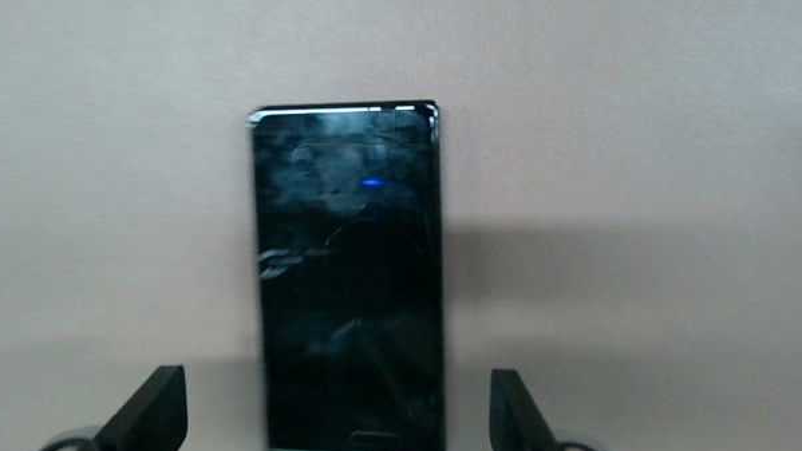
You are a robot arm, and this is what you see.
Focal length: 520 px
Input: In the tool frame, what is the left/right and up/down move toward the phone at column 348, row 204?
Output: Shift 0.1cm to the right and 5.2cm up.
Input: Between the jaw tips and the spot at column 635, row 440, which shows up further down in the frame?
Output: The spot at column 635, row 440 is further down in the frame.
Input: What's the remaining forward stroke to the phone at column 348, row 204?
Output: Around 3.7cm to go.
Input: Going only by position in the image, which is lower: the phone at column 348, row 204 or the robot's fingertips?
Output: In the image, the robot's fingertips appear lower than the phone at column 348, row 204.
